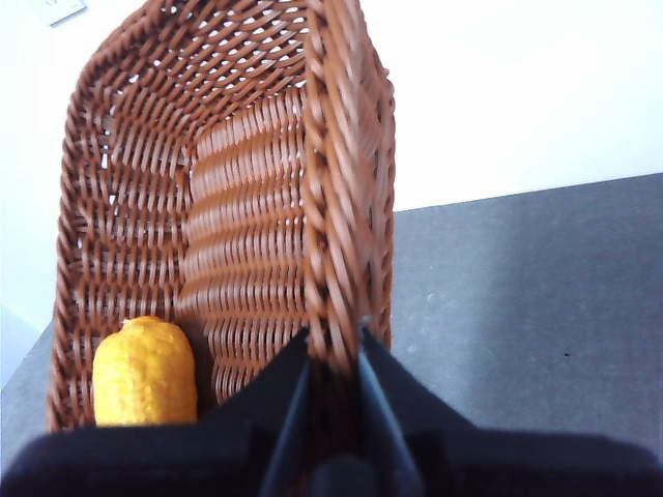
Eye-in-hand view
I'd like to know how much farther the brown wicker basket at (249,207) is than the yellow corn cob at (146,373) from where the camera is. Measure in inches.
Answer: My estimate is 1.2 in.
Distance of pixel (193,92) from camera < 20 in?
Answer: yes
depth from camera for pixel (406,184)
Measure in inches.
Answer: Roughly 30.7 in from the viewpoint.
What's the camera depth reading for pixel (278,201) (inches)?
Answer: Around 8.3 in.
How far away does pixel (559,169) sit from the point where this was shot (inches)?
Answer: Estimated at 27.3 in.
